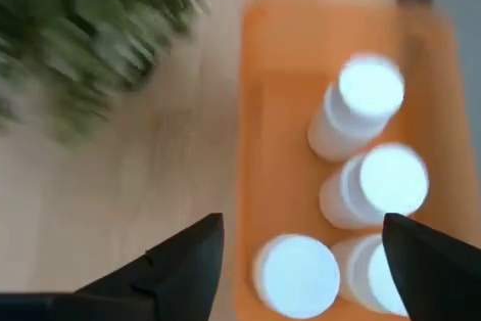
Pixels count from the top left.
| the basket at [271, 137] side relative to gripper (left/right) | left |
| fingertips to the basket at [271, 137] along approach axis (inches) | 5 |
